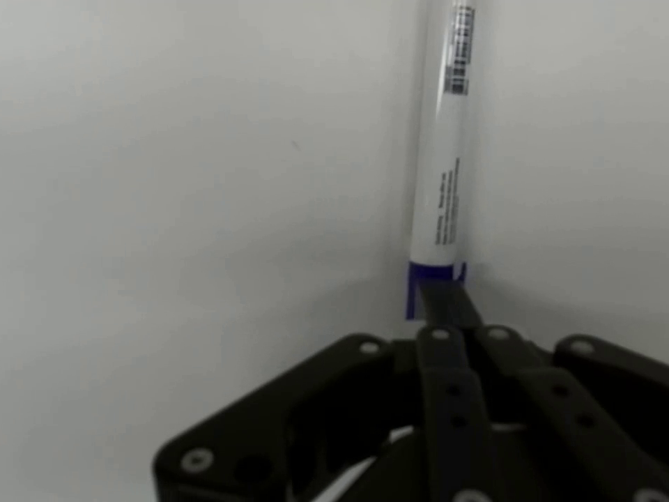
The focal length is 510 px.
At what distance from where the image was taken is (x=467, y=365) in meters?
0.110

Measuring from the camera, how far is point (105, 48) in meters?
0.178

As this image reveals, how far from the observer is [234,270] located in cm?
19.2

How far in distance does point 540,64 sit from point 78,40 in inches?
6.20

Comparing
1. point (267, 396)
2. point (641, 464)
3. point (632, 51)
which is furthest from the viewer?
point (632, 51)

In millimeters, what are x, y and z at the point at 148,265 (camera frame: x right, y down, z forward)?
(-69, 5, 193)

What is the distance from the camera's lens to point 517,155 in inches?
6.98

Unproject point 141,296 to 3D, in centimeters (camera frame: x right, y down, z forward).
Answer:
(-7.3, 1.7, 19.6)

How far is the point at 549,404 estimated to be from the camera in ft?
0.303

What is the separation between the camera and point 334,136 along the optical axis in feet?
0.590

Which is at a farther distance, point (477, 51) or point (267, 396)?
point (477, 51)

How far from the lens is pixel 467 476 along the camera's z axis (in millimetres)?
73

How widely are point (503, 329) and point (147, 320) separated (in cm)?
13.4

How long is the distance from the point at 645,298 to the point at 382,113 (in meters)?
0.118

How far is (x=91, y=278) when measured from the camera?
196 mm

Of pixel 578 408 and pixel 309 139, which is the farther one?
pixel 309 139

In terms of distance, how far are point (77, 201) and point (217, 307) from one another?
6.4 centimetres

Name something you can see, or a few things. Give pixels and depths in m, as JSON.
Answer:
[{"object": "marker", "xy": [440, 175], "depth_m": 0.173}]
